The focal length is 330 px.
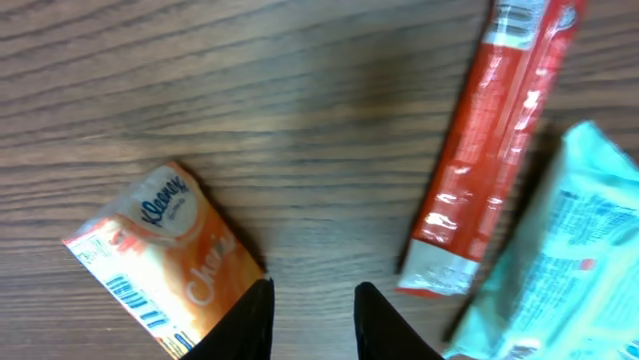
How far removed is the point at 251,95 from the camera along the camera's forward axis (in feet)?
0.440

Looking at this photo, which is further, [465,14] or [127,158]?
[127,158]

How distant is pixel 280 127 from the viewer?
138 millimetres

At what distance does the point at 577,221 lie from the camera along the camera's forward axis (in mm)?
116

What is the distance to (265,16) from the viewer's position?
0.400ft

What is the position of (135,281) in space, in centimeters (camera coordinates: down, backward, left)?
(3.4, -10.7, 6.1)

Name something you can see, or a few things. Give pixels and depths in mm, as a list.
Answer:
- orange tissue pack (164,262): 111 mm

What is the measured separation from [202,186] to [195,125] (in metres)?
0.029

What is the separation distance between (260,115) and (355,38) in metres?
0.049

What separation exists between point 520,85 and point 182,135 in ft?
0.446

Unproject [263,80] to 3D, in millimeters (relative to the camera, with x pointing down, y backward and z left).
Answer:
(-40, -131, 22)

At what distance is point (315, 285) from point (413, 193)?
71 millimetres

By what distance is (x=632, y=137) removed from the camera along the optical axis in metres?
0.127

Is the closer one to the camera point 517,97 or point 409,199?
point 517,97

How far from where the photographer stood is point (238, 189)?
152 mm

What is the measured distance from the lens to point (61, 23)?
0.129 meters

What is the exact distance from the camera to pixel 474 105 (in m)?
0.120

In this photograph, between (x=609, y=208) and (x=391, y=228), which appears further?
(x=391, y=228)
